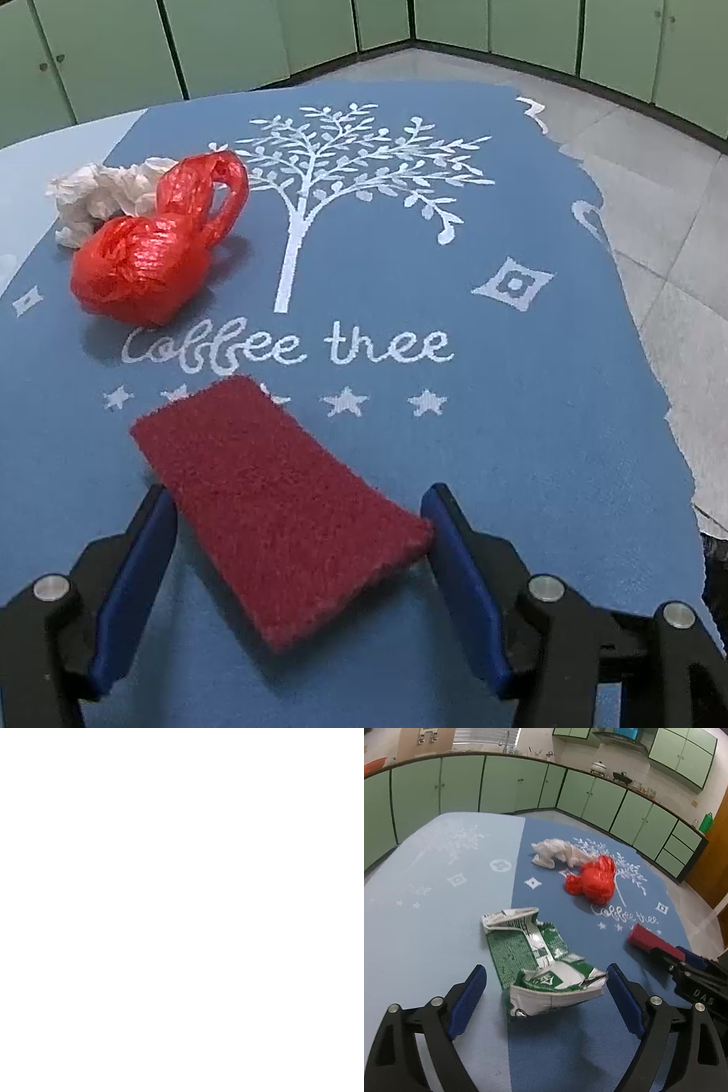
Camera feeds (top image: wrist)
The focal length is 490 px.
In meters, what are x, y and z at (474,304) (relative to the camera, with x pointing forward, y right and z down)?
(0.186, 0.043, -0.023)

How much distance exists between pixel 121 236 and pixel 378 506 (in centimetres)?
14.4

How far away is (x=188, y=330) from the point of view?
187 millimetres

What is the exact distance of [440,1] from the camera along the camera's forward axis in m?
1.879

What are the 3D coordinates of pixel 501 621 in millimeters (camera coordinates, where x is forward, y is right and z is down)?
(71, 24, 42)

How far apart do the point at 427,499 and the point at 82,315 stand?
0.179m

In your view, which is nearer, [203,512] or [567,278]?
[203,512]

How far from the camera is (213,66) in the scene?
1507 mm

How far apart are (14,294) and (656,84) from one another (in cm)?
218.2

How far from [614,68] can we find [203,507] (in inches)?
87.51

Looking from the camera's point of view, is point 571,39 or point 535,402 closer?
point 535,402

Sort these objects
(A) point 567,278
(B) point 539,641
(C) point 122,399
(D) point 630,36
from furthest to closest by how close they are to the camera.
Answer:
1. (D) point 630,36
2. (A) point 567,278
3. (C) point 122,399
4. (B) point 539,641

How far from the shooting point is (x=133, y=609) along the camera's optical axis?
0.075 m

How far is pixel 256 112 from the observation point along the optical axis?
13.30 inches

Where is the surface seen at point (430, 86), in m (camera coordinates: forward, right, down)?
(0.352, 0.061, -0.227)

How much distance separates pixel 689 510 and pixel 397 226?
174 mm

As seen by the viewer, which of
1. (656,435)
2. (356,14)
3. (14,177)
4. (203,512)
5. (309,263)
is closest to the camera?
(203,512)

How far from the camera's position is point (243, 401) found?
0.458 feet

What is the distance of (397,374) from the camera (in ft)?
0.550

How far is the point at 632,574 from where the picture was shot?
0.117m

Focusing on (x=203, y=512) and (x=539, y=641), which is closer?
(x=539, y=641)

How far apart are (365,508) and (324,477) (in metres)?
0.014

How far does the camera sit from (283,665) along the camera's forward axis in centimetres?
10.7
